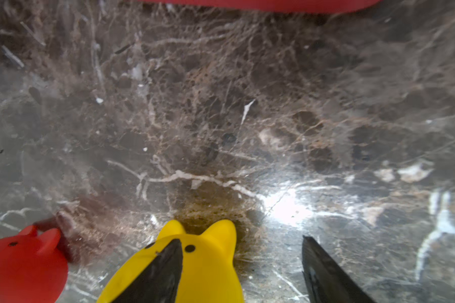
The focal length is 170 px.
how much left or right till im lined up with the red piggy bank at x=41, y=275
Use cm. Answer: For the red piggy bank at x=41, y=275: 26.6 cm to the left.
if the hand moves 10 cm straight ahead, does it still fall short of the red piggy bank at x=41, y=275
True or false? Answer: False.
